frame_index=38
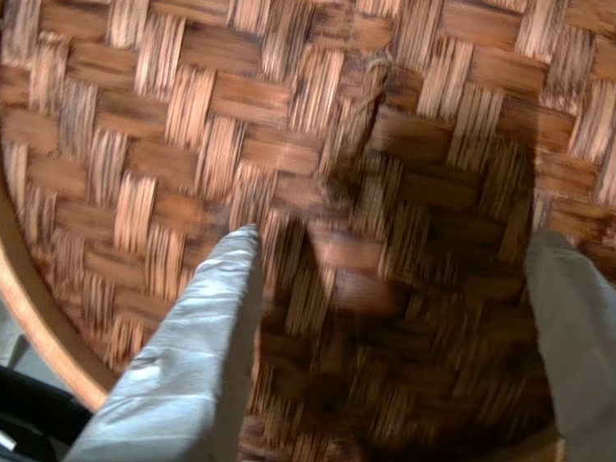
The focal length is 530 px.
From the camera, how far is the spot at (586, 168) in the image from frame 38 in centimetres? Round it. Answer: 16 cm
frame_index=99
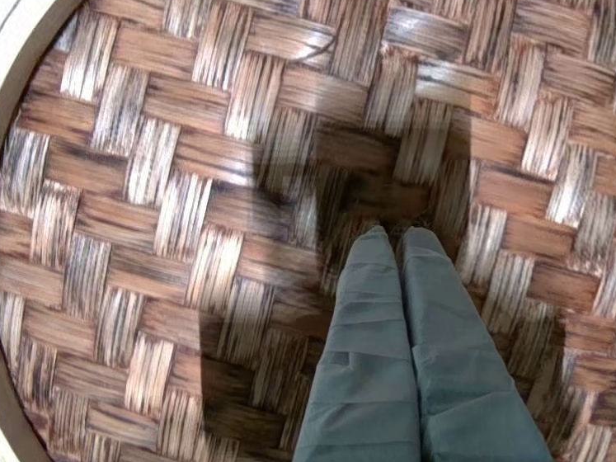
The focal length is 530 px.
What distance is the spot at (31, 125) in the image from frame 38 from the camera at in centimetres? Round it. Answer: 19 cm
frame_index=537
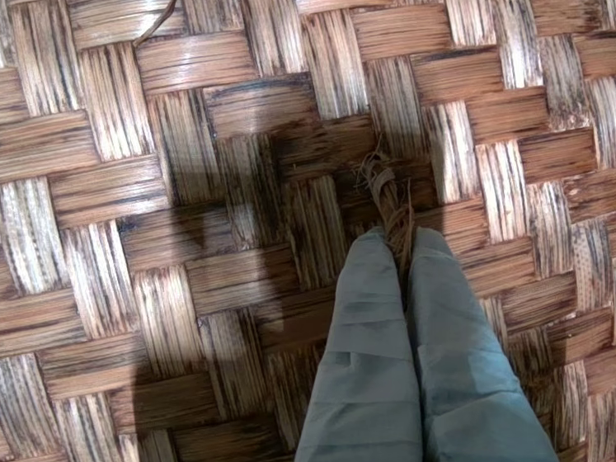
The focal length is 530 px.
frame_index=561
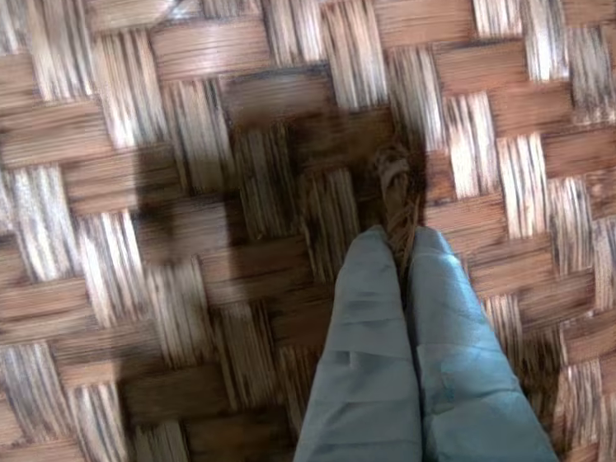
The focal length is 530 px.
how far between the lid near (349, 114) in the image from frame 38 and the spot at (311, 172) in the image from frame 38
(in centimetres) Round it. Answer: 2 cm
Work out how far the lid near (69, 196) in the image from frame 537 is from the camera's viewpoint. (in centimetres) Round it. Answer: 13 cm
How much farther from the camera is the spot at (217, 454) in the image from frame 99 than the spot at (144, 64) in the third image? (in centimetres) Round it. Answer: 4 cm
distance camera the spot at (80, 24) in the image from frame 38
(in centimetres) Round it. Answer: 18 cm
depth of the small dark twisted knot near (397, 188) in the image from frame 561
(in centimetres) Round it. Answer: 13 cm
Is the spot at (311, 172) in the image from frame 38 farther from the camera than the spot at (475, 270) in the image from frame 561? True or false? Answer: true
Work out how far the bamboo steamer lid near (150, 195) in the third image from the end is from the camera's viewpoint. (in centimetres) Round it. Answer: 16 cm
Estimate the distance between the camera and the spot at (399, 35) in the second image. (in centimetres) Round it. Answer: 16 cm
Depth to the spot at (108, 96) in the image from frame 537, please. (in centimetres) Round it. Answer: 13 cm
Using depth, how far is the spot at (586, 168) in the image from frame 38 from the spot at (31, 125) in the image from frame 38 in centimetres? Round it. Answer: 18 cm
